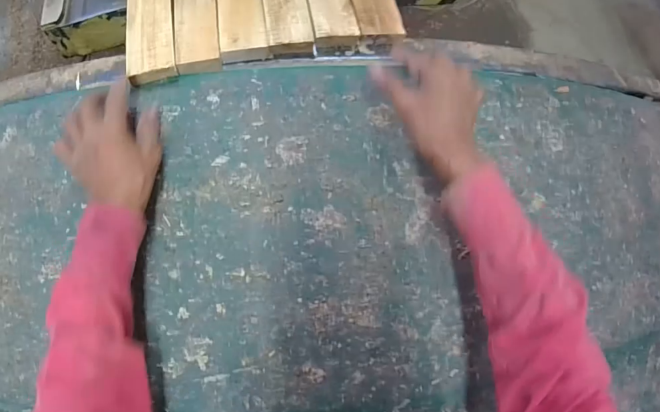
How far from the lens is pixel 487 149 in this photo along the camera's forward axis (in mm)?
474

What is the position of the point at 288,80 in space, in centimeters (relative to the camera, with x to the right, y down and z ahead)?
(-4.5, -14.5, 45.8)

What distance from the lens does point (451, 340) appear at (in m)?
0.420

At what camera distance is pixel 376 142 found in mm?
459

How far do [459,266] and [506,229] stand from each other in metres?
0.122

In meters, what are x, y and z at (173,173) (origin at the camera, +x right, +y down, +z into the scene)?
(-0.166, -0.036, 0.416)

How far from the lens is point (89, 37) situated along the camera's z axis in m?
0.486

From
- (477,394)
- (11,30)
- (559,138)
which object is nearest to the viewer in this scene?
(477,394)

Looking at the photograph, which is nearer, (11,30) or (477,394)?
(477,394)

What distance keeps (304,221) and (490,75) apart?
1.043ft

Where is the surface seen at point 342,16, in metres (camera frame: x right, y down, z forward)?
(0.021, -0.235, 0.472)

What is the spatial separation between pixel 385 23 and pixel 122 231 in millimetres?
390

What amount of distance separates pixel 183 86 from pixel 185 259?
0.200 metres

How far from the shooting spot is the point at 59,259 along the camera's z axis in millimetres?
375

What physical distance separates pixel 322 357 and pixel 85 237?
25.8 centimetres

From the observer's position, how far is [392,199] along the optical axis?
44.9 cm

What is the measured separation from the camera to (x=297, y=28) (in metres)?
0.458

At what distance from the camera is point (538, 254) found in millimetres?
315

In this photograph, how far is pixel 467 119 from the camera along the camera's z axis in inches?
14.86

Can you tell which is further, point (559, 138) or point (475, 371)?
point (559, 138)

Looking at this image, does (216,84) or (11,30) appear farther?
(11,30)

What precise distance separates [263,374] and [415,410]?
0.547 feet

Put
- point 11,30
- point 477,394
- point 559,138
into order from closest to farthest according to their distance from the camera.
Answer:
point 477,394 < point 559,138 < point 11,30
